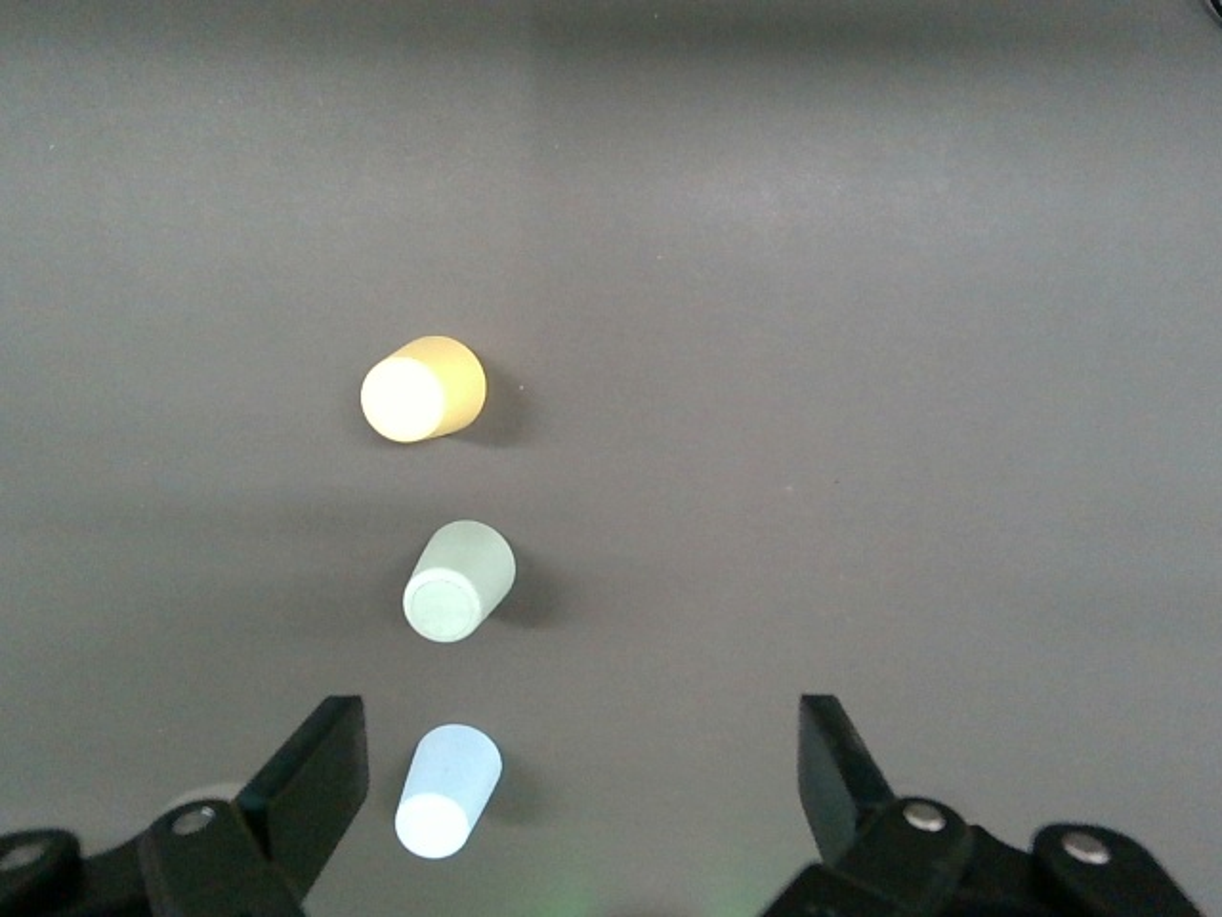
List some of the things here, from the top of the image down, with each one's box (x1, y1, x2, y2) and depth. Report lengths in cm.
- yellow cylinder: [361, 336, 487, 443], 48.7 cm
- light blue cylinder: [395, 724, 502, 860], 58.2 cm

